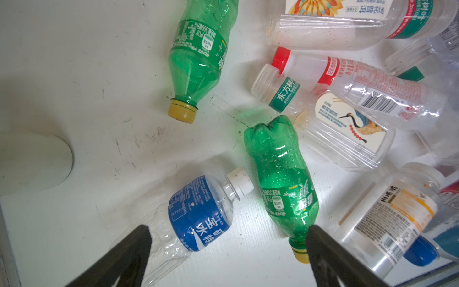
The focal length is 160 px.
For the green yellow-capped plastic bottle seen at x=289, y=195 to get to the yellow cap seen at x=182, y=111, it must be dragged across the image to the left.
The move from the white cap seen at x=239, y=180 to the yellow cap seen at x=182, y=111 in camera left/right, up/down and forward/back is 0.064 m left, 0.073 m up and 0.001 m back.
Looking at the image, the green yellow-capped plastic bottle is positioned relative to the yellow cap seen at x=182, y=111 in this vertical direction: down.
